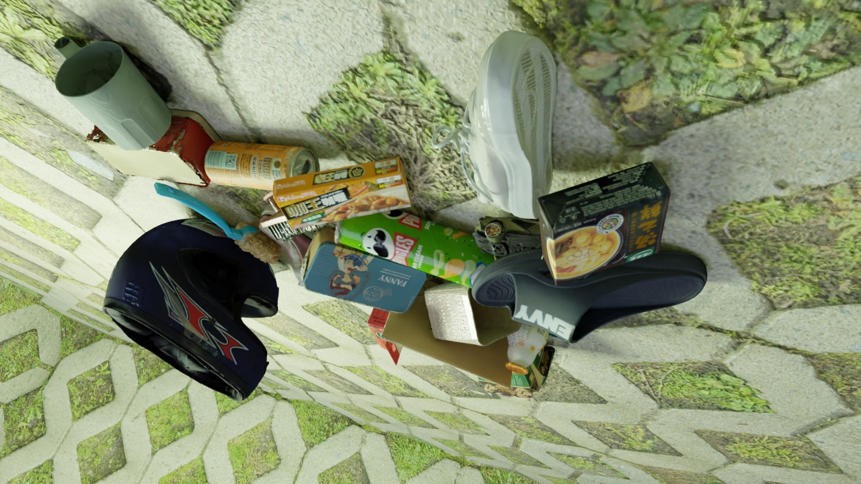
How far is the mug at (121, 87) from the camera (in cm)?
73.8
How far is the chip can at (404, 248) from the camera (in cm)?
81.5
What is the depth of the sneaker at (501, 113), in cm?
54.7
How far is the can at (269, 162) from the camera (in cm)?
78.6
